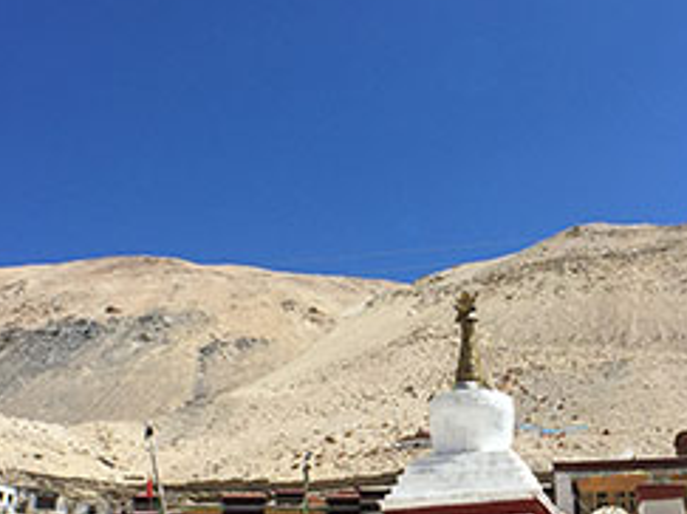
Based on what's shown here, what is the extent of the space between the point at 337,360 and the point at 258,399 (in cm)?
836

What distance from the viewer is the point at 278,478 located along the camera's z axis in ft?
149

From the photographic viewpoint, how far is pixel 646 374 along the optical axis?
5206 cm

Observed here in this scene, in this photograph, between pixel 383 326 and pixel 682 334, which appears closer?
pixel 682 334

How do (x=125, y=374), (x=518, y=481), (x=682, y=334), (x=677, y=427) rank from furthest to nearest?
(x=125, y=374), (x=682, y=334), (x=677, y=427), (x=518, y=481)

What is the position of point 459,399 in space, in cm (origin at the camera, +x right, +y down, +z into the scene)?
(277, 344, 2414)

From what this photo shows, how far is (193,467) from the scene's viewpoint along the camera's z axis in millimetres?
51363

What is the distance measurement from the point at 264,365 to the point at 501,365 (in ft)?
83.9

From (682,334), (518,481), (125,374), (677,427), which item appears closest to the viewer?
(518,481)

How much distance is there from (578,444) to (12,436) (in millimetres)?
28630

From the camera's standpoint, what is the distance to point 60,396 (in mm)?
76394

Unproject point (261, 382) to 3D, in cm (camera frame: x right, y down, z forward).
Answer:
(-577, 902, 7215)

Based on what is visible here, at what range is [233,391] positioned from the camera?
7274cm

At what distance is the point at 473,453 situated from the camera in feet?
75.1

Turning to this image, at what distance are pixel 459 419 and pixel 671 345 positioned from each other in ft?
130

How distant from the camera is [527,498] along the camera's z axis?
20933 millimetres

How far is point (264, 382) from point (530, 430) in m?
28.7

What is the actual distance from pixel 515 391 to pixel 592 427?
8302mm

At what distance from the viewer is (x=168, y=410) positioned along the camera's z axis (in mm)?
70416

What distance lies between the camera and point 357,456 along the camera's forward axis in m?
46.5

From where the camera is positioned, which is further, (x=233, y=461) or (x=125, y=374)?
(x=125, y=374)

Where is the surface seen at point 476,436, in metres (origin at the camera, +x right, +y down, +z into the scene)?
(3.13, 4.25, 23.71)
